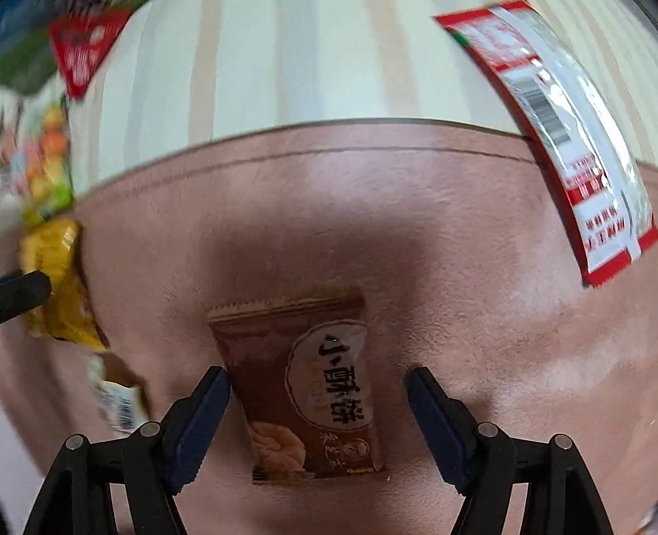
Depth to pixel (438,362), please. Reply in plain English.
The depth of pixel (438,362) is 10.4 cm.
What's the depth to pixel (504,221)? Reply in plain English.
Pixel (504,221) lies at roughly 9.1 cm from the camera.
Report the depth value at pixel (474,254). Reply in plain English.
Pixel (474,254) has a depth from the camera of 9.4 cm.
